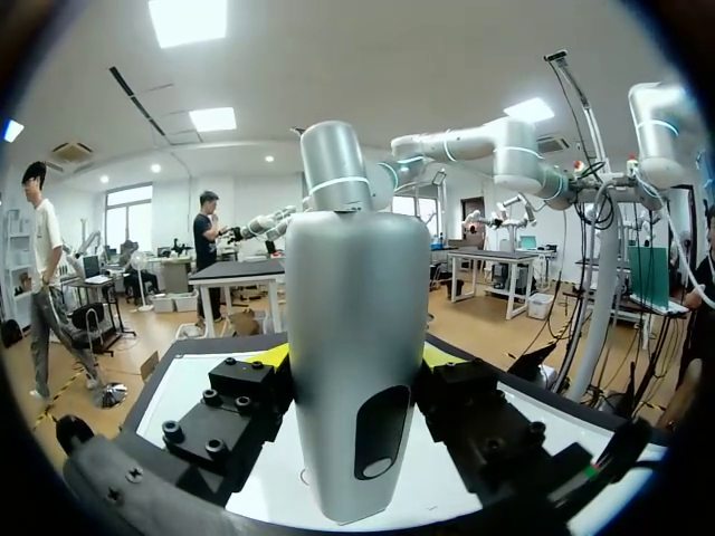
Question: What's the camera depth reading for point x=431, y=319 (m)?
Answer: ~2.68 m

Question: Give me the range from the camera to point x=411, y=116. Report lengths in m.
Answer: ~2.77 m

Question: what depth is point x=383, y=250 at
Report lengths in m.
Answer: ~0.07 m

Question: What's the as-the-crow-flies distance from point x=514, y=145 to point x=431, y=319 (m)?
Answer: ~2.53 m

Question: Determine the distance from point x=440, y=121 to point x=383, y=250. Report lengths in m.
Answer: ~3.62 m

